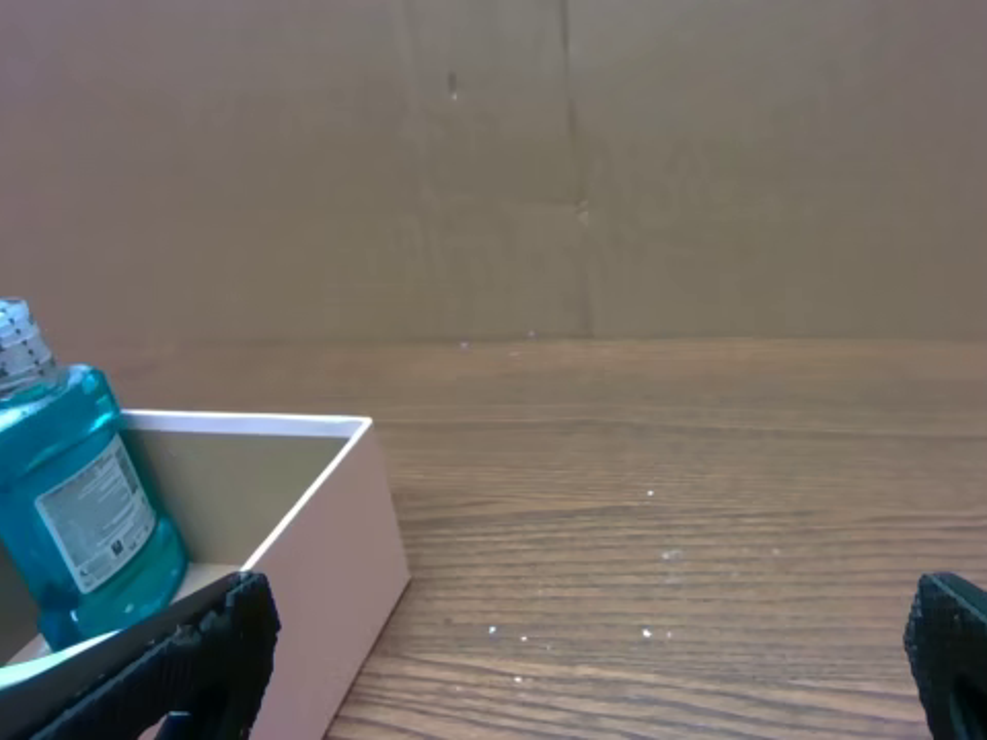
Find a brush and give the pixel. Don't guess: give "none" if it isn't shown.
none
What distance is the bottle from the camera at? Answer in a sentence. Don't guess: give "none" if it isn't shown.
Its depth is about 29.3cm.
